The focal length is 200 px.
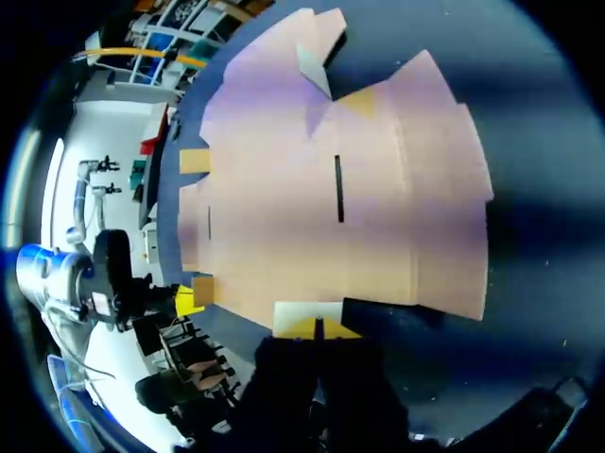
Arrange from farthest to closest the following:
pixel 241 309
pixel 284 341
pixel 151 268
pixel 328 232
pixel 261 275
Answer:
pixel 151 268
pixel 241 309
pixel 261 275
pixel 328 232
pixel 284 341

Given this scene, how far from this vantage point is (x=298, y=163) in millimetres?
140

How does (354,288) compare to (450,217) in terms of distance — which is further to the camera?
(354,288)

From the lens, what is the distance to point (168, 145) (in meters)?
0.456

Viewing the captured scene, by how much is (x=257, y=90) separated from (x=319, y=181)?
0.504 feet

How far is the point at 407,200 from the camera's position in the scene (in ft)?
0.318

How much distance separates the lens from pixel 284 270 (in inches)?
6.02

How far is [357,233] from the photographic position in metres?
0.116

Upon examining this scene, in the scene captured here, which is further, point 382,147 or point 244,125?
point 244,125

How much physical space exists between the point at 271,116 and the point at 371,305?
0.179m

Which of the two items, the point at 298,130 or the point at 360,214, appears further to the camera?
the point at 298,130

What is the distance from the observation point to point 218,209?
214mm

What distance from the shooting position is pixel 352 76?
108mm

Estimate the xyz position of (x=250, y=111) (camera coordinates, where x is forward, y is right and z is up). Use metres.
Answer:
(0.175, -0.072, 0.144)

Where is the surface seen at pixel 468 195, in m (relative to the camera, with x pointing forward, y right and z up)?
(0.077, 0.078, 0.024)

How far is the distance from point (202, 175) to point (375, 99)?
25.5 centimetres

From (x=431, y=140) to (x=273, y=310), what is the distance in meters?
0.172

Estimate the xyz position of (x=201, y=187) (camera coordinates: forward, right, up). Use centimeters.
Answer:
(24.8, -16.8, 8.1)

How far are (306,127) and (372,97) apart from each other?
5.6cm

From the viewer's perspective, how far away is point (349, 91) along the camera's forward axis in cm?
11.1

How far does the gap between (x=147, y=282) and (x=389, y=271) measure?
29.4 centimetres

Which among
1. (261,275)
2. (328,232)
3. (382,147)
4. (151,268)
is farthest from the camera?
(151,268)

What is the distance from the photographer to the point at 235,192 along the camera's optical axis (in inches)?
7.51
